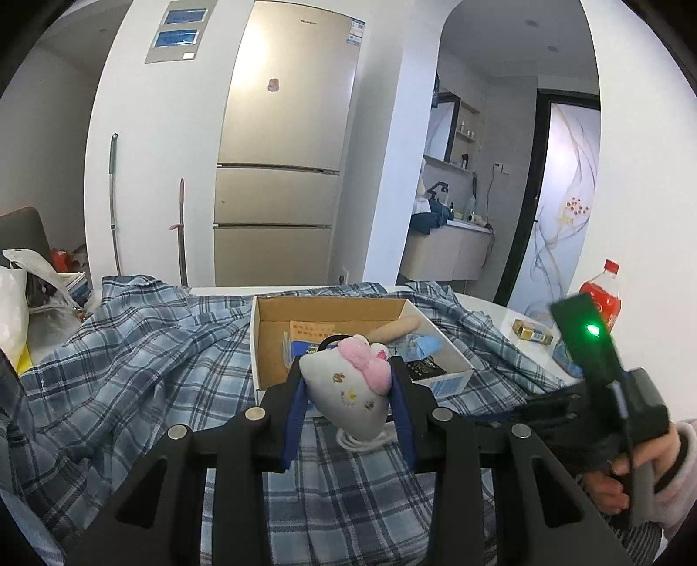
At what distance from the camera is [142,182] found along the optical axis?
1.093 m

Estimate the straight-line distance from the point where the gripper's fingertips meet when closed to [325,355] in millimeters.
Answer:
20

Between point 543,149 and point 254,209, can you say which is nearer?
point 254,209

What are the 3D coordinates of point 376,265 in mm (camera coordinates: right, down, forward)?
(155, -158, 1498)

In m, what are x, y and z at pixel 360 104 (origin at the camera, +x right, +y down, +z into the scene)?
(0.073, -1.200, 1.390)

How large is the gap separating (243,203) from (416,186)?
914 mm

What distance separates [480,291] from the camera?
7.049ft

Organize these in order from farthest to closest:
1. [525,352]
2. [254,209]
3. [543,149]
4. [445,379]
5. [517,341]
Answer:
[543,149] > [254,209] > [517,341] > [525,352] > [445,379]

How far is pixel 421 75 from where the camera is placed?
1055 millimetres

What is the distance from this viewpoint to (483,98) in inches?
67.37

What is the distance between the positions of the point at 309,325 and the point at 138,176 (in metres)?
1.561

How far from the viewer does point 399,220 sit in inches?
56.06

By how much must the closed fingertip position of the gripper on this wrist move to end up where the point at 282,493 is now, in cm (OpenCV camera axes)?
(-5.0, 11.8, 2.8)

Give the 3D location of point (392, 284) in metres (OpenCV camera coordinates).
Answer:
(0.268, -0.059, 1.612)

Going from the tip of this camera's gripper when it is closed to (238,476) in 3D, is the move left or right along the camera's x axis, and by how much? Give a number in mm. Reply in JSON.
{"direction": "left", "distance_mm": 26}

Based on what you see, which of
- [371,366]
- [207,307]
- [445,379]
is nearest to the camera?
[371,366]

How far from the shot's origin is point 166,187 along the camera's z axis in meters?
1.175

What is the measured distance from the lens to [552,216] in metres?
1.492

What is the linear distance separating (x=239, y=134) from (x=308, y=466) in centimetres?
108.4

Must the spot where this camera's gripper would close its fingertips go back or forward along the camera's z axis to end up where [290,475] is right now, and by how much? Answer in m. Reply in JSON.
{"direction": "forward", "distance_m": 0.044}

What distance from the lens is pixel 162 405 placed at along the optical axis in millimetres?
190

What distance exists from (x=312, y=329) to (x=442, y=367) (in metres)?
0.185

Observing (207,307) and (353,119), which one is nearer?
(207,307)

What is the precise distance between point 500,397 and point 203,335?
391mm

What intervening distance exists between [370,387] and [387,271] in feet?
4.796

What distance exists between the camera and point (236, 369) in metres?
0.278

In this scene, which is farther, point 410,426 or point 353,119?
point 353,119
